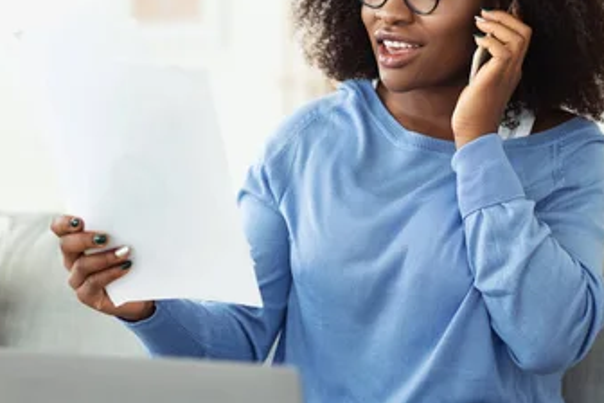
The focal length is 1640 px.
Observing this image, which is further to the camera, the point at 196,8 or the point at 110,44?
the point at 196,8

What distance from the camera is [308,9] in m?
2.17

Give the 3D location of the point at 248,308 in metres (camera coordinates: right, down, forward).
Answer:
(-0.06, 0.13, 1.98)

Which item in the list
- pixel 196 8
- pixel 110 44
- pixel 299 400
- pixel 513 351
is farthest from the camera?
pixel 196 8

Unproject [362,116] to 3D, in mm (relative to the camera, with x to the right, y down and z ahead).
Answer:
(74, -105, 2034)

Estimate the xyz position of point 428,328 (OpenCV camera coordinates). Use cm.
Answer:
(14, 14, 189)

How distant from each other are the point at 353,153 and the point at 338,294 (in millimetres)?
185

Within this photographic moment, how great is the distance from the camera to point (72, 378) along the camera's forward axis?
130cm

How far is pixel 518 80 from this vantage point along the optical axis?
1.97m

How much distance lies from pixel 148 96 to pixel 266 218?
50cm

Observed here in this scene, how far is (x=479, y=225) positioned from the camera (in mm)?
1816

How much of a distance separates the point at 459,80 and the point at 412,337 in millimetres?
330

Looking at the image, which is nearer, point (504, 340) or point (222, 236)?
point (222, 236)

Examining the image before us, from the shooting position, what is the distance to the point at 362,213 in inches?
76.5

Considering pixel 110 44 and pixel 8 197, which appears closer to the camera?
pixel 110 44

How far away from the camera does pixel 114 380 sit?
1283 mm

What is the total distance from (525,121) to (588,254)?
0.80 feet

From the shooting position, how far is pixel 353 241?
193cm

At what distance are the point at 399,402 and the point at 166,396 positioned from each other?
64 centimetres

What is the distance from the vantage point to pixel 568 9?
1987 millimetres

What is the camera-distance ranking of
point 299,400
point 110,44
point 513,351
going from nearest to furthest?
point 299,400, point 110,44, point 513,351

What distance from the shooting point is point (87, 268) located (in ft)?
5.37

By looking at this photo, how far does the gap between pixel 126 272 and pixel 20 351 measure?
1.03 feet
